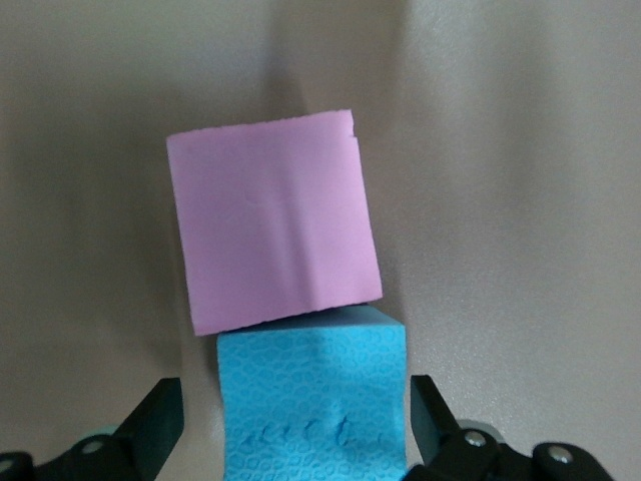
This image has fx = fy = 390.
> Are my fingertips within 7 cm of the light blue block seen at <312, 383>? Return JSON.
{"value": true}
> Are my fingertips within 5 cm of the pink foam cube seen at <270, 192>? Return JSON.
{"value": false}
